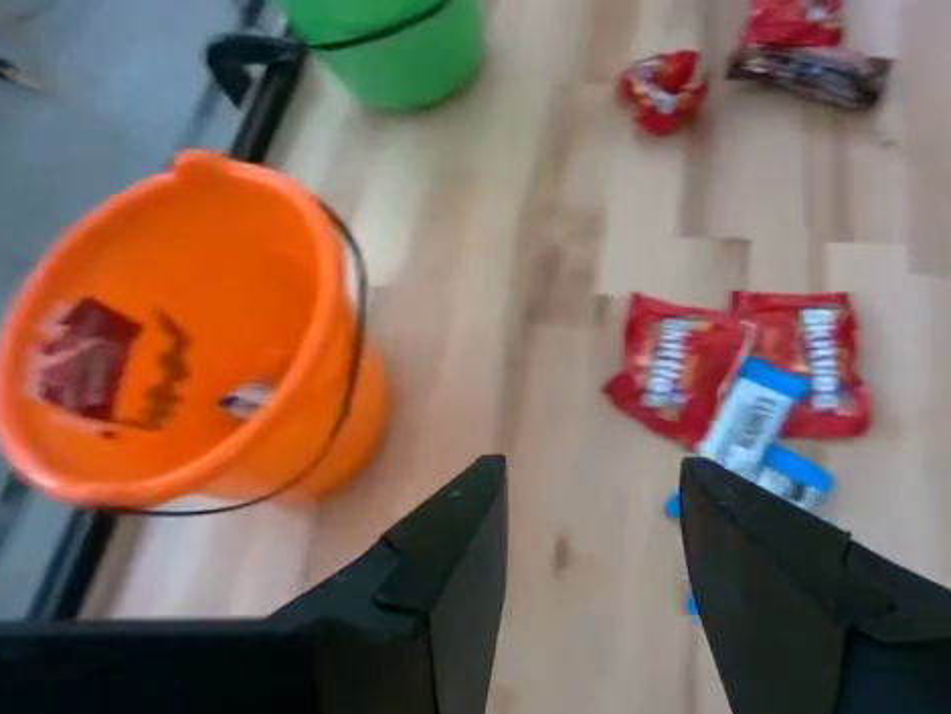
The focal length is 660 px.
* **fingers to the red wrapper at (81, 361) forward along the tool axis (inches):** 8.3
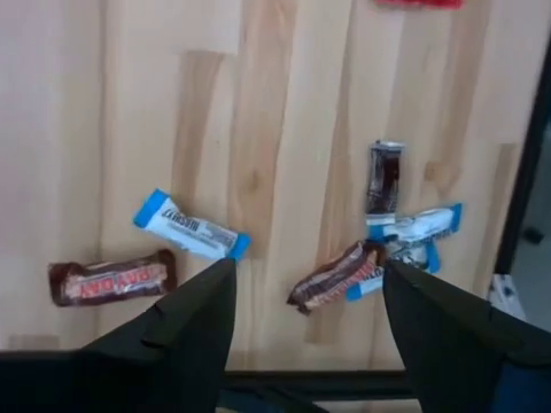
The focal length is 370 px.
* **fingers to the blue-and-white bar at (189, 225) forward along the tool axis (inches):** 6.9
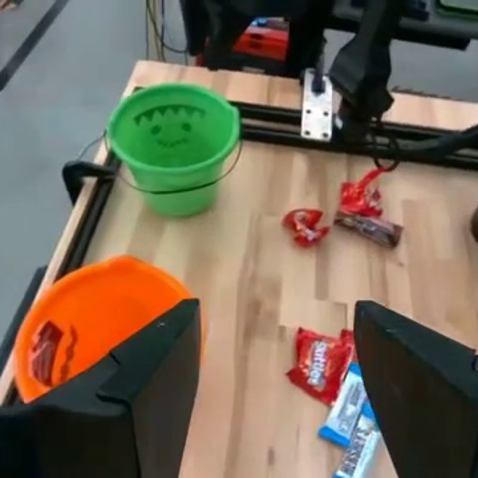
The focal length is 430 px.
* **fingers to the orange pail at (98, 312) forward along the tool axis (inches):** 12.6
